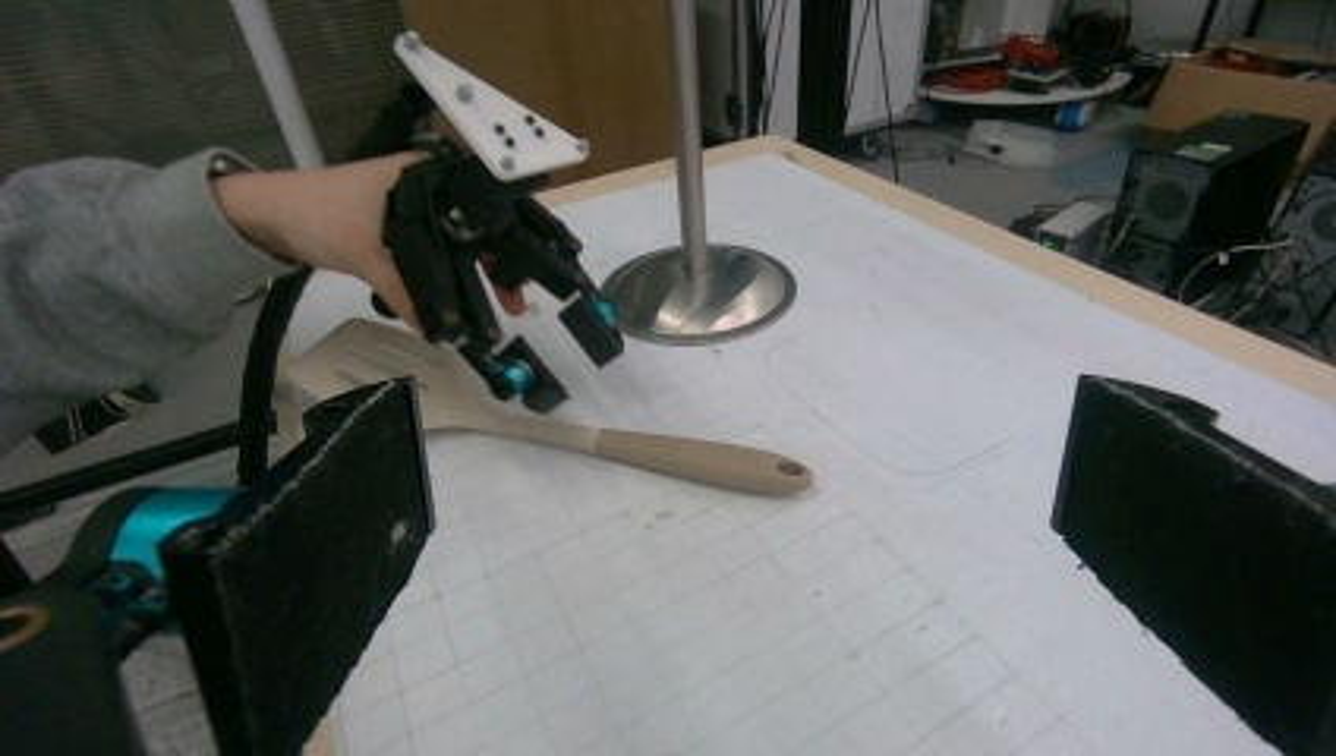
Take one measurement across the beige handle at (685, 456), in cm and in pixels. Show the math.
True span ≈ 11.6 cm
Opposite edges: (597, 439), (810, 482)
Span in the image = √((810 - 597)² + (482 - 439)²) = 217 px
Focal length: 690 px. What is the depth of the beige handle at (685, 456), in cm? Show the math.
Distance from the camera = focal length × true span / span in the image = 690 × 11.6 / 217 = 36.9 cm
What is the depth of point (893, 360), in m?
0.426
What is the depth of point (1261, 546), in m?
0.061
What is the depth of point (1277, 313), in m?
1.518
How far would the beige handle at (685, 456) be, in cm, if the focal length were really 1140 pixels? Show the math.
Distance from the camera = focal length × true span / span in the image = 1140 × 11.6 / 217 = 60.9 cm
